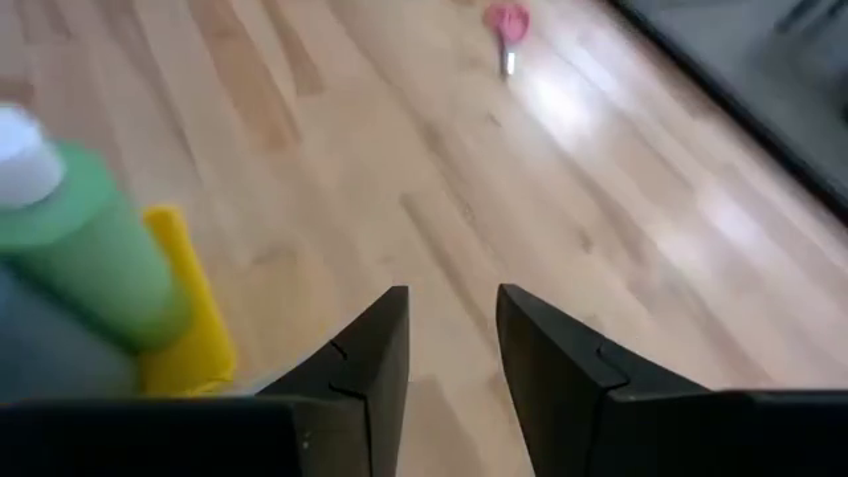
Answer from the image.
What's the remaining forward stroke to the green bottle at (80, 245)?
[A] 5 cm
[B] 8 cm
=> [A] 5 cm
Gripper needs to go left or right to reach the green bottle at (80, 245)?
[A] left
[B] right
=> [A] left
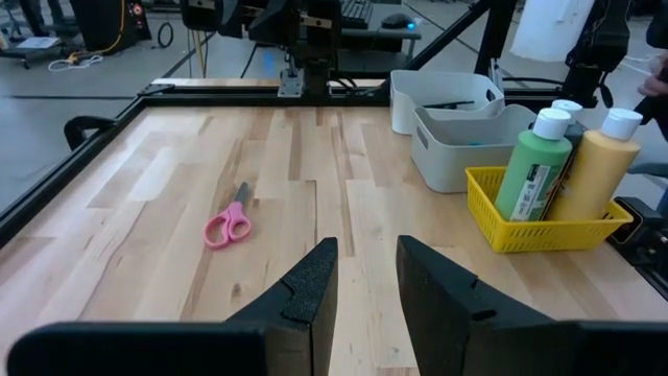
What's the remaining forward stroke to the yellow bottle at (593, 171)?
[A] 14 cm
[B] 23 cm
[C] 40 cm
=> [B] 23 cm
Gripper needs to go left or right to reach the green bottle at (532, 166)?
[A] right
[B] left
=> [A] right
